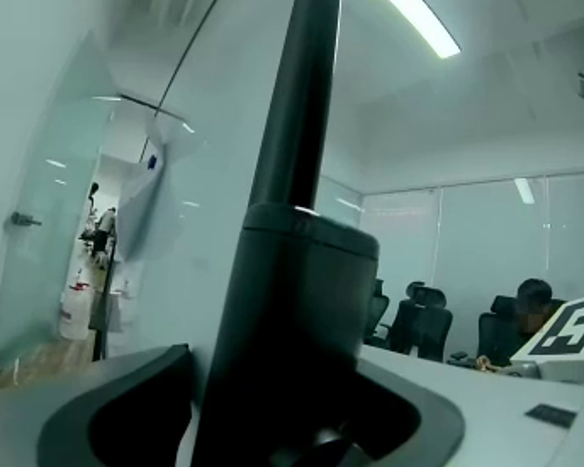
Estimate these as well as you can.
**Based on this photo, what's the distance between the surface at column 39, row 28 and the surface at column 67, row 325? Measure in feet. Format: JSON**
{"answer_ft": 7.4}

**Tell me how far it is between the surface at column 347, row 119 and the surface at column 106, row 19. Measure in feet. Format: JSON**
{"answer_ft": 10.7}

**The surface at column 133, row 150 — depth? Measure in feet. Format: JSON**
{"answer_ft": 7.2}

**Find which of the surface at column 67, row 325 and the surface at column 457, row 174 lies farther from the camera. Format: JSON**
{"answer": "surface at column 457, row 174"}

